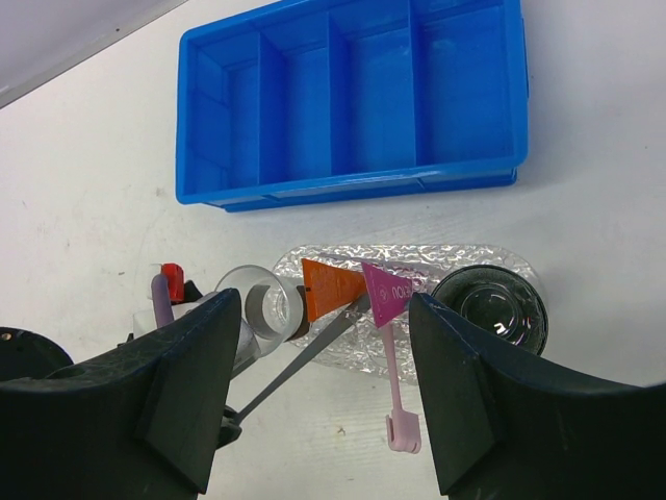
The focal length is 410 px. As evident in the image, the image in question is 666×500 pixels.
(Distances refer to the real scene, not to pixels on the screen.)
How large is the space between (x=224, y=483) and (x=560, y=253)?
17.85 inches

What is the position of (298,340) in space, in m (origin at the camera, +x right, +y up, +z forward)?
(-0.037, -0.103, 0.463)

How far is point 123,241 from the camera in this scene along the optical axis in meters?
0.584

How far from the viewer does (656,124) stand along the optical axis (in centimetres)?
35.3

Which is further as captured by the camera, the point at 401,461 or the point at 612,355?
the point at 401,461

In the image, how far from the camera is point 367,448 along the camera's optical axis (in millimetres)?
426

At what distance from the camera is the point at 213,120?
1.601 ft

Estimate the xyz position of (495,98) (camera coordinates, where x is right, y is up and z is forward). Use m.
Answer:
(0.163, 0.148, 0.401)

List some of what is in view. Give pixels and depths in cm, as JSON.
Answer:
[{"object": "orange tube", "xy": [328, 286], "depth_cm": 31.9}, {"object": "dark cup", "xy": [489, 307], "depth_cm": 36.0}, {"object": "magenta tube", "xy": [387, 292], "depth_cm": 30.0}, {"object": "blue bin", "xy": [354, 103], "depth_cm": 45.5}]

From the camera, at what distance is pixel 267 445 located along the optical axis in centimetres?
47.1

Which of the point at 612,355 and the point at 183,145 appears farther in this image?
the point at 183,145

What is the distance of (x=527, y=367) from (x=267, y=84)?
0.444m

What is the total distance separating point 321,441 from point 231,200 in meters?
0.278

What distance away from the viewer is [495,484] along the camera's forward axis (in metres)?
0.076

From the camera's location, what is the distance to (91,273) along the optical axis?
23.75 inches

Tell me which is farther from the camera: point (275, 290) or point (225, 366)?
point (275, 290)

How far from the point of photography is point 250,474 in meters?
0.476

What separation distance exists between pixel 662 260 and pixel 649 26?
20.8cm
